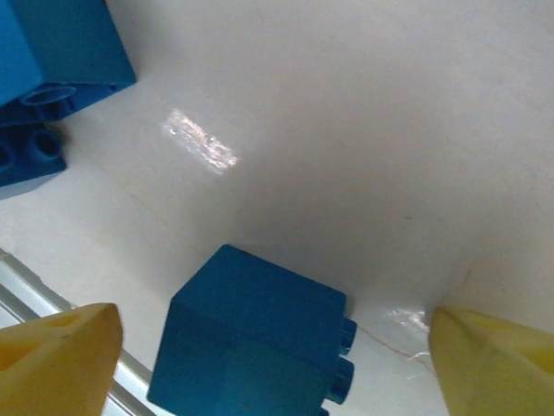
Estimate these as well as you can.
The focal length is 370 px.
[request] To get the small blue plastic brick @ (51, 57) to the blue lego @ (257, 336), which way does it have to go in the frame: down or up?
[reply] Down.
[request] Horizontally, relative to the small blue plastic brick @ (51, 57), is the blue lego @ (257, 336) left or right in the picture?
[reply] Right.
